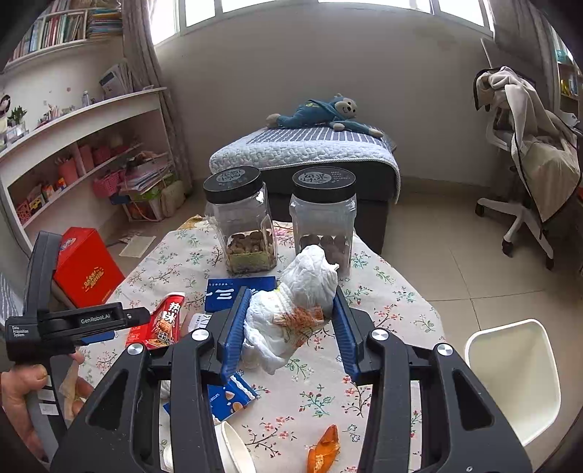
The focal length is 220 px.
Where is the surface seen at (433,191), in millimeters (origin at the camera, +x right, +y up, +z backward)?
(822, 271, -1098)

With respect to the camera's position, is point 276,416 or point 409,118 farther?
point 409,118

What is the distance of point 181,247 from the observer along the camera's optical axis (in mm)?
470

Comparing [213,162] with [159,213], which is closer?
[213,162]

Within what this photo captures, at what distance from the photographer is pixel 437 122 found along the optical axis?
2.890ft

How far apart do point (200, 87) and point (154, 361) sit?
1.38 metres

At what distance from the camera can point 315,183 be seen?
0.974ft

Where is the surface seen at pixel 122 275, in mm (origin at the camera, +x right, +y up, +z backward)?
(-703, -157, -734)

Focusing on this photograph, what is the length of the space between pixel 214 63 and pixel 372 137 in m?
0.96

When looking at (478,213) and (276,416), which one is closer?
(276,416)

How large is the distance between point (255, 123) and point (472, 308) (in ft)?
4.20

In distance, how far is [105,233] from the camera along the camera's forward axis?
1.08 m

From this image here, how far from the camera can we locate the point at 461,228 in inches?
32.93

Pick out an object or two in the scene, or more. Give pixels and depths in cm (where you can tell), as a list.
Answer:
- white bin [514,378]
- red snack wrapper [160,320]: 23.4 cm

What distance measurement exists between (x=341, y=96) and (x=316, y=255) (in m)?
0.90

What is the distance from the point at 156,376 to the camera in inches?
2.39

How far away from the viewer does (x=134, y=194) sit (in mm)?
985

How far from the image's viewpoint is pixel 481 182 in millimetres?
984
